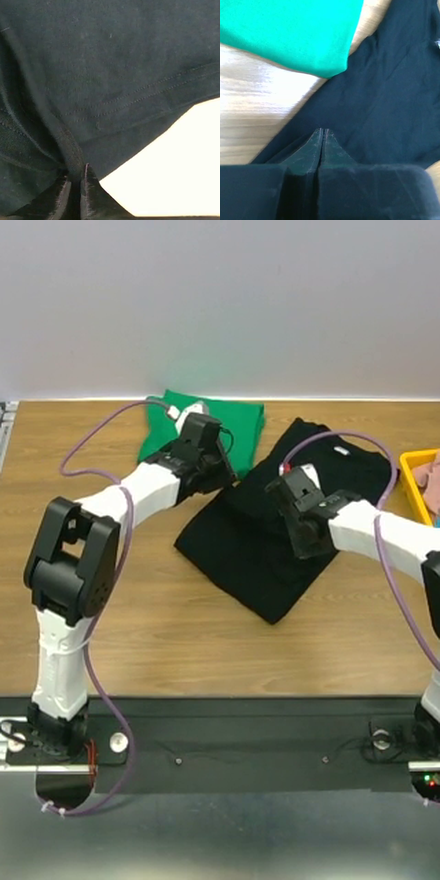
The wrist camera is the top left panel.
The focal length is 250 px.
is the black hem near 156,102 more right than the gripper fingers
(yes/no) Yes
How far ahead of the fingertips, along the gripper's axis, is the black hem near 156,102? (in mm) Tell me briefly. I'd say 48 mm.
